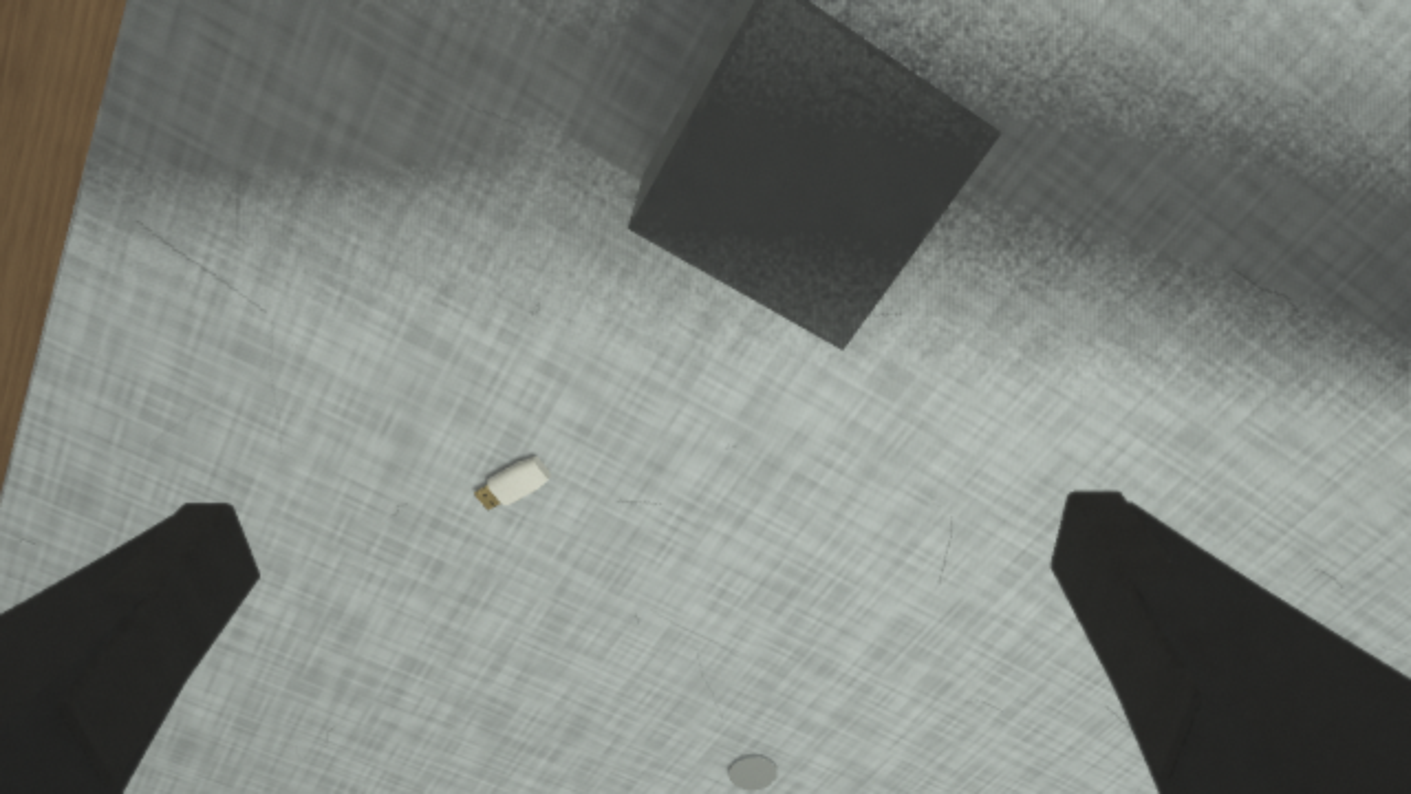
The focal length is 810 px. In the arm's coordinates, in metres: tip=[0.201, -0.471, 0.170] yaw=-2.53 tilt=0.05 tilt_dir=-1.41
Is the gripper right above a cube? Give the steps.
Cube: pixel (805, 166)
Spot straight below the gripper: (676, 221)
Offset right in the image ~ 0.031 m
Offset up in the image ~ 0.026 m
Image right, in the arm's axes = (cos(yaw), sin(yaw)) = (cos(-2.53), sin(-2.53)) = (-0.819, -0.574)
Image up, in the arm's axes = (-sin(yaw), cos(yaw)) = (0.574, -0.819)
Move = offset right * image right + offset up * image up = 0.031 * (-0.819, -0.574) + 0.026 * (0.574, -0.819) = (-0.010, -0.039) m
New position = tip + move = (0.201, -0.471) + (-0.010, -0.039) = (0.191, -0.510) m
Length of the move = sqrt((-0.010)**2 + (-0.039)**2) = 0.040 m
Lined up (within 0.02 m)? 0.040 >= 0.02, so no
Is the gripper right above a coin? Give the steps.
Coin: pixel (752, 773)
Spot straight below the gripper: (676, 221)
Offset right in the image ~ 0.022 m
Offset up in the image ~ -0.237 m
Image right, in the arm's axes = (cos(yaw), sin(yaw)) = (cos(-2.53), sin(-2.53)) = (-0.819, -0.574)
Image up, in the arm's axes = (-sin(yaw), cos(yaw)) = (0.574, -0.819)
Move = offset right * image right + offset up * image up = 0.022 * (-0.819, -0.574) + (-0.237) * (0.574, -0.819) = (-0.154, 0.181) m
New position = tip + move = (0.201, -0.471) + (-0.154, 0.181) = (0.047, -0.290) m
Length of the move = sqrt((-0.154)**2 + 0.181**2) = 0.238 m
Lined up (within 0.02 m)? 0.238 >= 0.02, so no
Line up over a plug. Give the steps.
Plug: pixel (514, 484)
Spot straight below the gripper: (676, 221)
Offset right in the image ~ -0.058 m
Offset up in the image ~ -0.086 m
Image right, in the arm's axes = (cos(yaw), sin(yaw)) = (cos(-2.53), sin(-2.53)) = (-0.819, -0.574)
Image up, in the arm's axes = (-sin(yaw), cos(yaw)) = (0.574, -0.819)
Move = offset right * image right + offset up * image up = -0.058 * (-0.819, -0.574) + (-0.086) * (0.574, -0.819) = (-0.002, 0.104) m
New position = tip + move = (0.201, -0.471) + (-0.002, 0.104) = (0.199, -0.367) m
Length of the move = sqrt((-0.002)**2 + 0.104**2) = 0.104 m
Lined up to begin with (within 0.02 m)? 0.104 >= 0.02, so no
